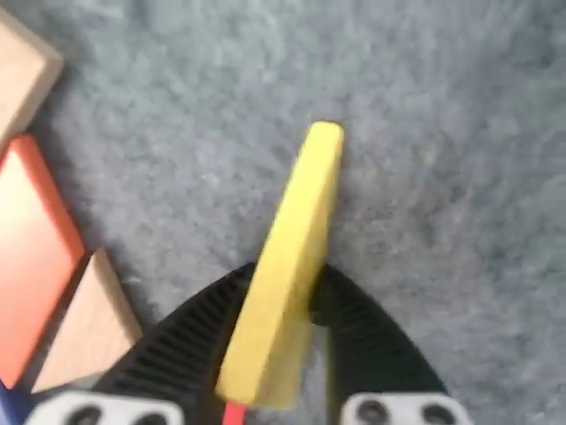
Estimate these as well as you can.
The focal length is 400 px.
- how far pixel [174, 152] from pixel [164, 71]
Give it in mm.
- 21 mm
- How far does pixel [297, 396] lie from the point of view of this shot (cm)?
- 13.7 cm
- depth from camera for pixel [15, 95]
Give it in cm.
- 9.5 cm
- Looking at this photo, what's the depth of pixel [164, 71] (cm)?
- 10.0 cm
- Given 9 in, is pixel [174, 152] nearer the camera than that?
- yes
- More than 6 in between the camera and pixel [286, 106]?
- no
